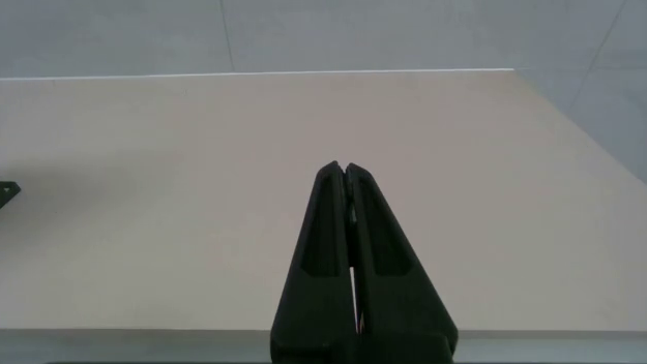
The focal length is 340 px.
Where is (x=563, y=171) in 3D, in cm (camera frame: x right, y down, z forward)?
(32.8, -1.5, 46.1)

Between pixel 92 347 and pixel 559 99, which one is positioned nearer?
pixel 92 347

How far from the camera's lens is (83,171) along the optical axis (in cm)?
47.7

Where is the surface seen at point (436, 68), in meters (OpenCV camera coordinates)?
(0.235, -0.237, 0.706)

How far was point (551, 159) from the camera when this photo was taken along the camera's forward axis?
48.0 cm

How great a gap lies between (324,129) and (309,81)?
0.18 meters

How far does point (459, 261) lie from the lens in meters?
0.36

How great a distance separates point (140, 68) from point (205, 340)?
62.3 centimetres

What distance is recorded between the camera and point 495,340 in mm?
305

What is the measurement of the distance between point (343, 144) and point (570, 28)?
20.44 inches

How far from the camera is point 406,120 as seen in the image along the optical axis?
55.7 centimetres

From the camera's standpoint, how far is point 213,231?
15.31 inches

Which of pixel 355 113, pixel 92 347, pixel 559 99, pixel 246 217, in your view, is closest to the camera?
pixel 92 347

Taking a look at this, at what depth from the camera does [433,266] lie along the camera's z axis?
1.156 ft

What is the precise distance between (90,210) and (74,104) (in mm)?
319

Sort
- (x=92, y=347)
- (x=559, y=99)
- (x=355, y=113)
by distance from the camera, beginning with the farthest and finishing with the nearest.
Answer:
1. (x=559, y=99)
2. (x=355, y=113)
3. (x=92, y=347)

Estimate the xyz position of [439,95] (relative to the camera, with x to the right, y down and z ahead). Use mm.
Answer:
(213, -159, 623)

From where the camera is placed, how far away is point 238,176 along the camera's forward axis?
1.507 feet

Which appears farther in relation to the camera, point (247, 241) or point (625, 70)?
point (625, 70)

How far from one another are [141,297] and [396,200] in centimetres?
30.0

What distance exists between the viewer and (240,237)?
1.253 feet

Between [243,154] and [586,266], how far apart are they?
437 mm

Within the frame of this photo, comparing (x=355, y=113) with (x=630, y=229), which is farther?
(x=355, y=113)
